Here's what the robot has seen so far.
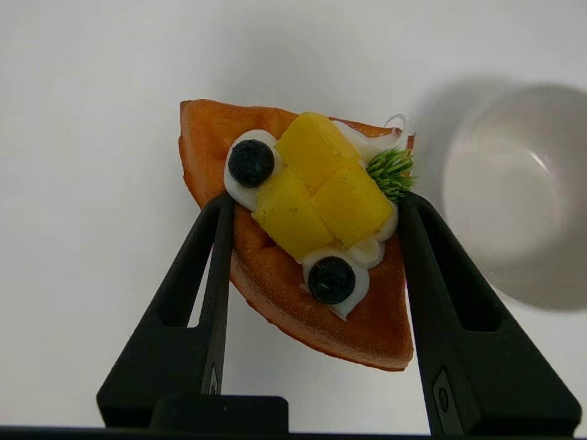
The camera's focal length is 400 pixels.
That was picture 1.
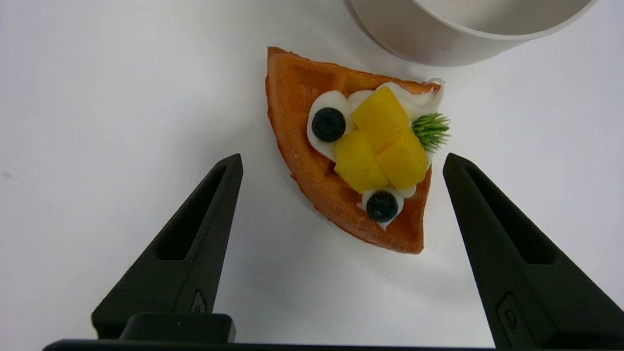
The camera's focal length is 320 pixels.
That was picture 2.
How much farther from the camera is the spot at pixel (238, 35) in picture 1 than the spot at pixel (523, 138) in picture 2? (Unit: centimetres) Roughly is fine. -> 8
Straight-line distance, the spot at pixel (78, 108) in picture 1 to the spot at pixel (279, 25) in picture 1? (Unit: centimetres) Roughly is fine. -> 16
